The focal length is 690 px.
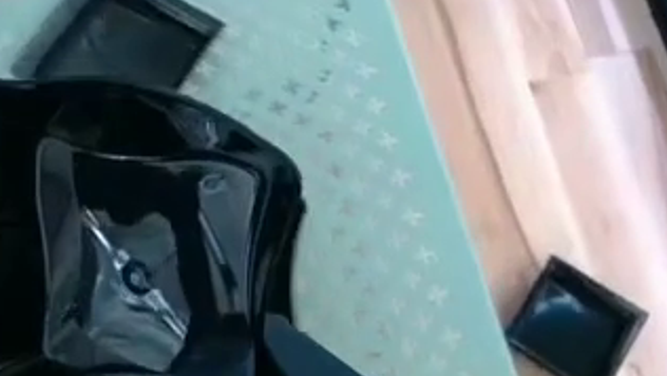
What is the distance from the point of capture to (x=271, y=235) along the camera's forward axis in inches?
4.70

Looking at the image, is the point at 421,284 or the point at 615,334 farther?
the point at 615,334

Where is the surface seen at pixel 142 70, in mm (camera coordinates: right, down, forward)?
(-76, -47, 271)

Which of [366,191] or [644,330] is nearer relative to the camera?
[366,191]

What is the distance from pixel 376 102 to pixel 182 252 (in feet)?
0.596

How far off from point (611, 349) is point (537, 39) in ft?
0.674

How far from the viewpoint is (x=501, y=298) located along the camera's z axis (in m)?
0.431

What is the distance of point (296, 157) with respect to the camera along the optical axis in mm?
278

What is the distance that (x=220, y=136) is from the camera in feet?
0.404

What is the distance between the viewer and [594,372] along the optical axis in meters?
0.418

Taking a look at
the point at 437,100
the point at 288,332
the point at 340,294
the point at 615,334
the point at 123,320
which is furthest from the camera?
the point at 437,100

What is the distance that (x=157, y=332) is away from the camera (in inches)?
4.69

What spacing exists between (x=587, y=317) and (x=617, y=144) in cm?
11.8

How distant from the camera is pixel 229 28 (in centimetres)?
29.3

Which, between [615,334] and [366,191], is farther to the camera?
[615,334]

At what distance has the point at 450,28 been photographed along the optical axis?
489mm

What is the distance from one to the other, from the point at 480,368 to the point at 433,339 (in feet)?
0.063

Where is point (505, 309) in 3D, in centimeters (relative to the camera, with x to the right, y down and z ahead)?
(9.9, 7.2, 42.9)

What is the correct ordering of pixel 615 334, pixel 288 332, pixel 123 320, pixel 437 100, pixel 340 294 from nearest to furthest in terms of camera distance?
pixel 288 332 < pixel 123 320 < pixel 340 294 < pixel 615 334 < pixel 437 100

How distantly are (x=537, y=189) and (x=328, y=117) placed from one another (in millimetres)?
216

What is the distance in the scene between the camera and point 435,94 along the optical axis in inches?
18.53

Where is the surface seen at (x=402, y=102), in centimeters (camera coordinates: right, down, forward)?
(2.6, -3.4, 29.2)

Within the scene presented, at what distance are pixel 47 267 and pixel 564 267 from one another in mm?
362
